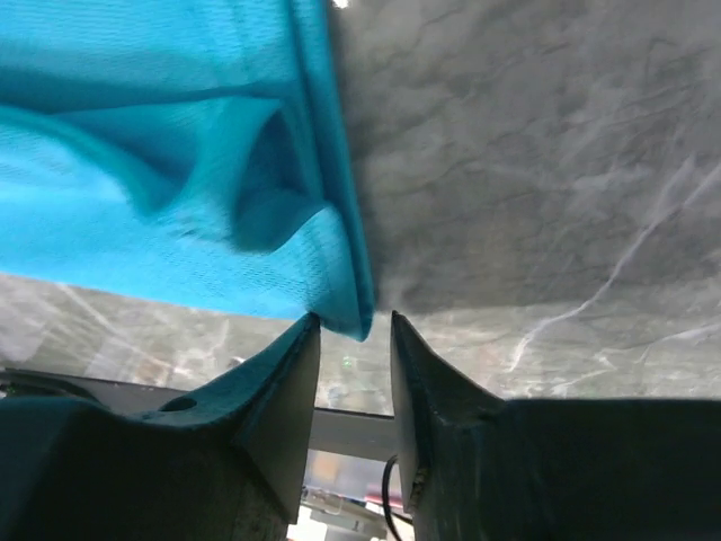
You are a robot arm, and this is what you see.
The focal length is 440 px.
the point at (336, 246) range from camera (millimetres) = 116
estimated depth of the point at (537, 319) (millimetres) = 136
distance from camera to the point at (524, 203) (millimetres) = 97
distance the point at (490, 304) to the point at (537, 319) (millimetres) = 15
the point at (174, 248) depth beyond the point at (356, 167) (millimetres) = 34
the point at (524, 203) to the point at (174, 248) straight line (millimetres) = 101
